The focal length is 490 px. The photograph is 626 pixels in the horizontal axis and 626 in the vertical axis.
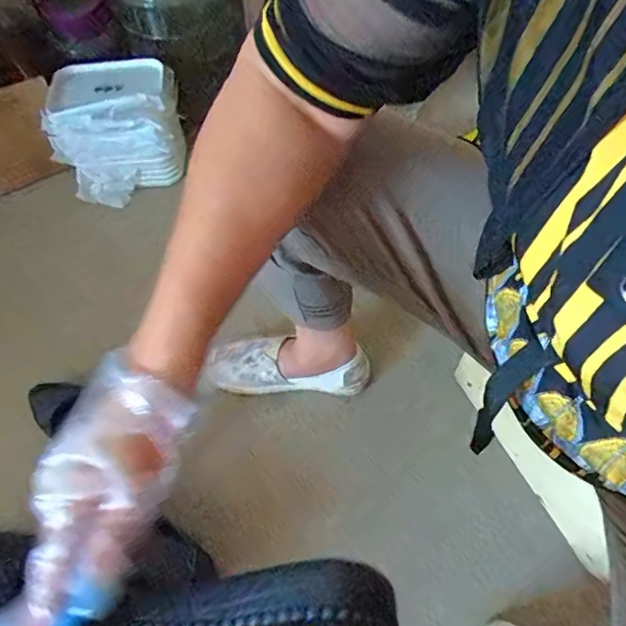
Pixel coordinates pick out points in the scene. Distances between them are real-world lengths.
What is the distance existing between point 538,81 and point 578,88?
0.018 metres

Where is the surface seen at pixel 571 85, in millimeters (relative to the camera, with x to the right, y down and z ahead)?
(106, -94, 200)

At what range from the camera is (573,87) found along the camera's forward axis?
0.200m

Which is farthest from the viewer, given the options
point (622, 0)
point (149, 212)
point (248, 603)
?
point (149, 212)

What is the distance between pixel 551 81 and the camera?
206 mm

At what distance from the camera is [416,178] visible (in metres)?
0.398

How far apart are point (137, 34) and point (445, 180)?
0.798 meters

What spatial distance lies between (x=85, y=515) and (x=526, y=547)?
59.7 centimetres

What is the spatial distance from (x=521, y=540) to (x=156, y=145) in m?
0.846

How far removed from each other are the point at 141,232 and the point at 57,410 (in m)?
0.449

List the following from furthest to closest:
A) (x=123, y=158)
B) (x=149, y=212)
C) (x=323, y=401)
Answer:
(x=149, y=212) → (x=123, y=158) → (x=323, y=401)

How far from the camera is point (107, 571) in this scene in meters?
0.258

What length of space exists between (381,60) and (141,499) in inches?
11.07

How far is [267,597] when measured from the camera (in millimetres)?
245

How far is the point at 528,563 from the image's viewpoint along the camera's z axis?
2.084ft

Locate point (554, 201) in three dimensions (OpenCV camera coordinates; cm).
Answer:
(11.3, -5.2, 22.7)

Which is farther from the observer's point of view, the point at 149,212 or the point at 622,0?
the point at 149,212

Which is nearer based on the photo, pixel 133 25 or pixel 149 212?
pixel 133 25

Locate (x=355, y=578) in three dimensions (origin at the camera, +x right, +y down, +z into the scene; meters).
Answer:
(0.022, 0.134, 0.246)

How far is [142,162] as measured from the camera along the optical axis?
885mm

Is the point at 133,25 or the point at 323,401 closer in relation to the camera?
the point at 323,401

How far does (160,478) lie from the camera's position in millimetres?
281

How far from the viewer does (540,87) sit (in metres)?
0.211
